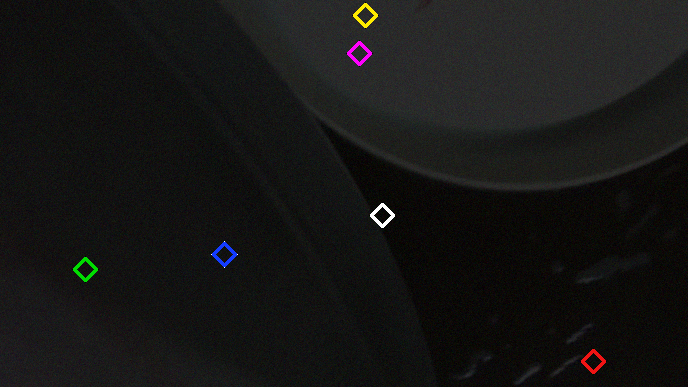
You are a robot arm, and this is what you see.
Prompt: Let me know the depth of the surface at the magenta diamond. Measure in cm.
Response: 18.3

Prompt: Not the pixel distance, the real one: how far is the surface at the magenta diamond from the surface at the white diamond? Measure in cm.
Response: 4.9

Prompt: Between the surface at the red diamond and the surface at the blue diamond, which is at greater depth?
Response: surface at the red diamond

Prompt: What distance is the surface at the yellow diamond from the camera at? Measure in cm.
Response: 18.1

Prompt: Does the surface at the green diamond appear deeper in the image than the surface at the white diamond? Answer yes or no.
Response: No.

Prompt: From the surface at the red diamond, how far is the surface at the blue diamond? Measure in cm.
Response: 14.2

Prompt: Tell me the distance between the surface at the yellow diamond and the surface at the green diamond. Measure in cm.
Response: 10.2

